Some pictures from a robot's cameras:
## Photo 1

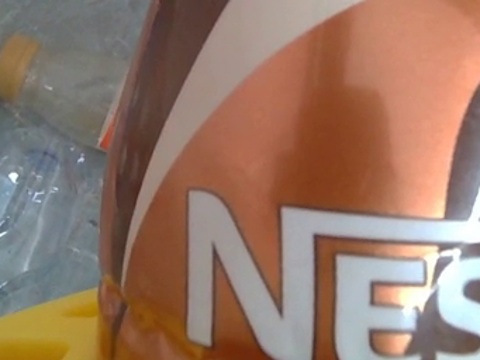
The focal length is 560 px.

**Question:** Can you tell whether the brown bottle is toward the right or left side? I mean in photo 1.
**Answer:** right

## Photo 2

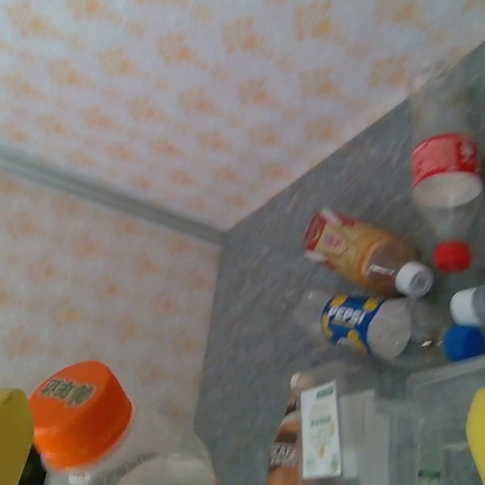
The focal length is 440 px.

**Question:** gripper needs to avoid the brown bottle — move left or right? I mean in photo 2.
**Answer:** left

